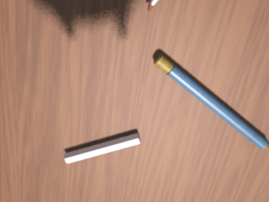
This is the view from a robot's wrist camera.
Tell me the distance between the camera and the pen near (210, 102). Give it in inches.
8.6 inches
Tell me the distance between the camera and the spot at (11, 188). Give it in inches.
10.2 inches
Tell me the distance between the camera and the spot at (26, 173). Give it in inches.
9.9 inches
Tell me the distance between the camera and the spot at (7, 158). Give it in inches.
9.6 inches
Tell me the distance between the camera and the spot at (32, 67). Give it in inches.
8.3 inches
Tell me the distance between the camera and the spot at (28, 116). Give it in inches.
9.0 inches
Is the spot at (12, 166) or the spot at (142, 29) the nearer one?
the spot at (142, 29)
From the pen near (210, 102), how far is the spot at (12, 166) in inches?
6.1 inches
